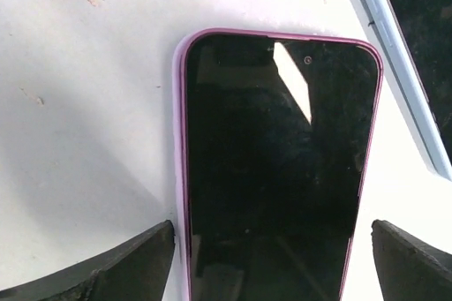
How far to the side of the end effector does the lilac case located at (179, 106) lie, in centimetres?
Left: 3.5 cm
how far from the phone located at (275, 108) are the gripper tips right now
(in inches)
2.1 in
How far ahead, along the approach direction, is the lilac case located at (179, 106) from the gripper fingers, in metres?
0.029 m
